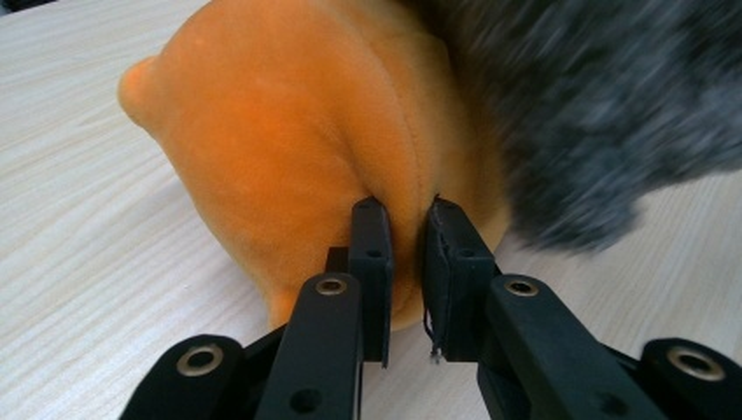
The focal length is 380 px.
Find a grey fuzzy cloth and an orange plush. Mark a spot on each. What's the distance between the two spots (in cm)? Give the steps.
Grey fuzzy cloth: at (643, 81), depth ≈ 9.2 cm
Orange plush: at (294, 100), depth ≈ 9.6 cm
Difference across the image ≈ 8.6 cm
Depth difference = 9.6 − 9.2 = 0.4 cm
Straight-line distance = √(difference across the image² + depth difference²) = √(8.6² + 0.4²) = 8.6 cm
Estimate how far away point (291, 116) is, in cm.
9.7
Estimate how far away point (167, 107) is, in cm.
10.9
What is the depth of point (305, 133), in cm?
9.7
